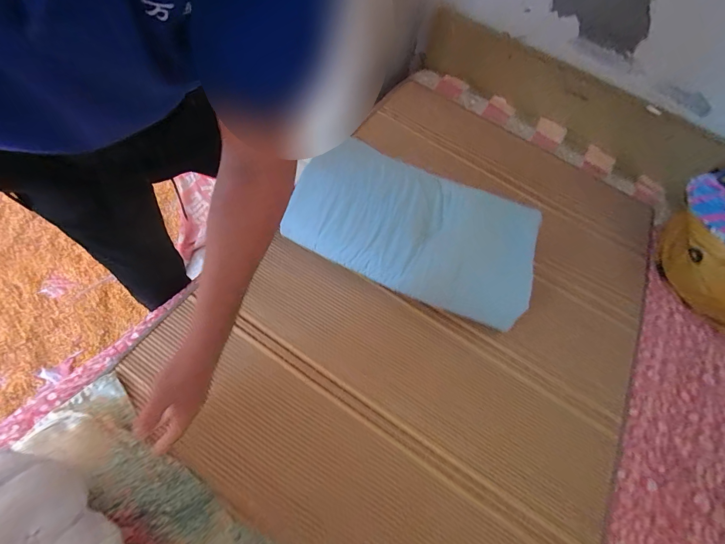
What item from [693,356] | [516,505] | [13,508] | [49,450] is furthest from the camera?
[693,356]

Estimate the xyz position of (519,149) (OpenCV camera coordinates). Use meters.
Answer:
(0.494, -0.386, 1.014)

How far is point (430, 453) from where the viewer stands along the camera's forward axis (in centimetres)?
62.8

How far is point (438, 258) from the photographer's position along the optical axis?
0.709m

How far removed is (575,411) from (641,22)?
973 mm

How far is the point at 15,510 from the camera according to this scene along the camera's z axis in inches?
14.98

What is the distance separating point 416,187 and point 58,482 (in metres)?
0.793

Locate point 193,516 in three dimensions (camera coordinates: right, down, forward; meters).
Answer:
(-0.257, 0.372, 0.490)

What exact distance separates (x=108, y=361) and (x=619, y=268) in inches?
46.91

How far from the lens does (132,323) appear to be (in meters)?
1.084

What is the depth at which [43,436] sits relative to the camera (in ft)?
1.776

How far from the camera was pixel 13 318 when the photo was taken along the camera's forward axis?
1.025 meters

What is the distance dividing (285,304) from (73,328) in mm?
829

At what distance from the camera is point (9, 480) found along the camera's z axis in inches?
15.88

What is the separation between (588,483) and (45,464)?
2.959 feet

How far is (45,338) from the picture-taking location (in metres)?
1.018

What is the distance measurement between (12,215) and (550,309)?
1784 millimetres

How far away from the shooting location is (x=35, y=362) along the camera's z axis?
3.222 feet

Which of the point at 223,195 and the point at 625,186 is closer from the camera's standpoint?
the point at 223,195

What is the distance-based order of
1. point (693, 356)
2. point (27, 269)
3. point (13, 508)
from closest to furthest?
point (13, 508)
point (693, 356)
point (27, 269)

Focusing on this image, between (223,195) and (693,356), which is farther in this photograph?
(693,356)

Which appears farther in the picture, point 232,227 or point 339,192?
point 339,192

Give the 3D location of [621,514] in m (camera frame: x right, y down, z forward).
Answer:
(0.489, 0.459, 0.611)
